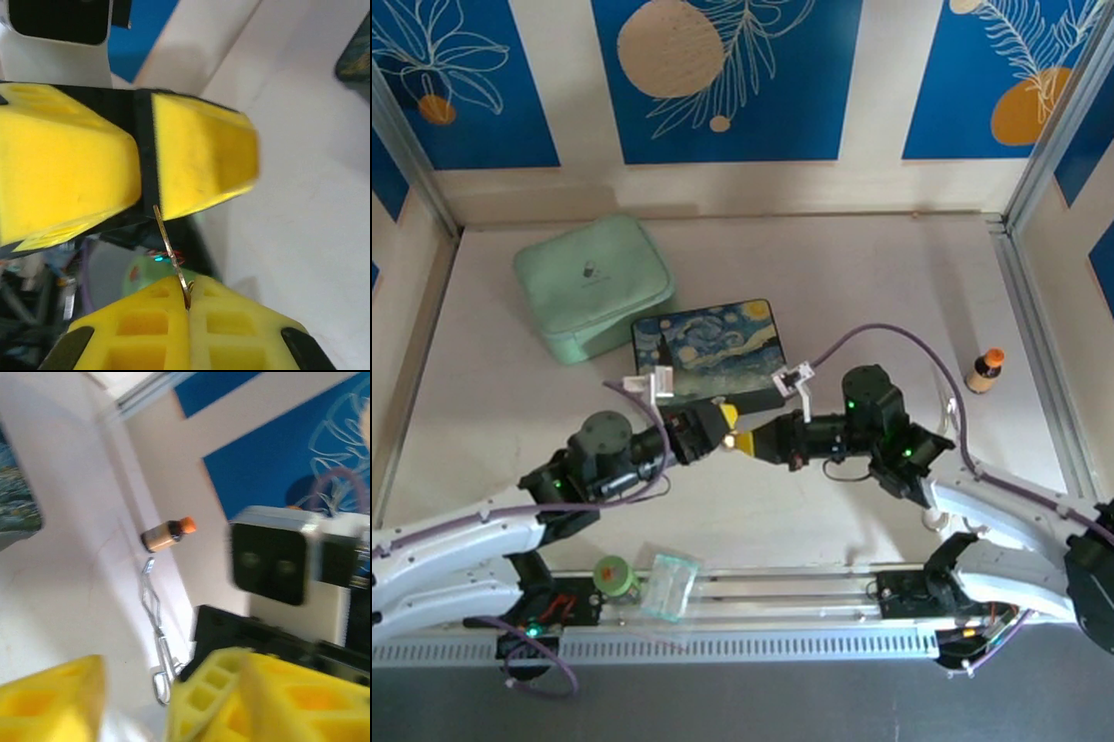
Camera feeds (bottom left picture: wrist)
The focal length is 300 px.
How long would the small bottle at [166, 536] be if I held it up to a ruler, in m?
Probably 0.103 metres.

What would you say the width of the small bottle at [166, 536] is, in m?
Approximately 0.041 metres.

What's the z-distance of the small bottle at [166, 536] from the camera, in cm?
The camera is 55.0 centimetres from the small bottle at [166, 536].

